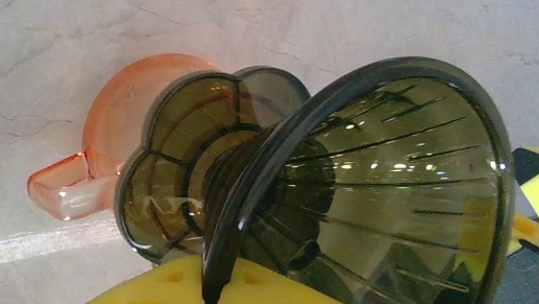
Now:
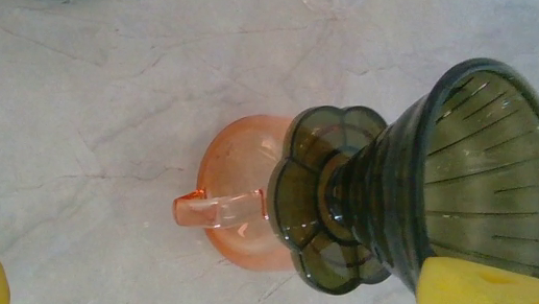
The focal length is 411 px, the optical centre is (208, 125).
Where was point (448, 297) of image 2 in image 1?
on the gripper
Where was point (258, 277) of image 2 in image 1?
hidden
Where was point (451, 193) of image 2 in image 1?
[342, 195]
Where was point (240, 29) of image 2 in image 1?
out of view
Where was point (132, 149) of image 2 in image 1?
[3, 103]
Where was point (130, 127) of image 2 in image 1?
out of view
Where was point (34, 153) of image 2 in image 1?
out of view
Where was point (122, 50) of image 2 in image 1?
out of view
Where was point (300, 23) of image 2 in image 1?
out of view
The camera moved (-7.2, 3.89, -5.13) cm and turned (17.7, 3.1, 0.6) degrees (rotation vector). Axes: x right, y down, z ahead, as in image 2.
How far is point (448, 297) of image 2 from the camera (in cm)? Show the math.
Same point in image 1: it moves with the camera, so can't triangulate
Depth ≈ 8.2 cm
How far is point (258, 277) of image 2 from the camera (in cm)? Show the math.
Same point in image 1: hidden, so can't triangulate
Depth ≈ 28.3 cm
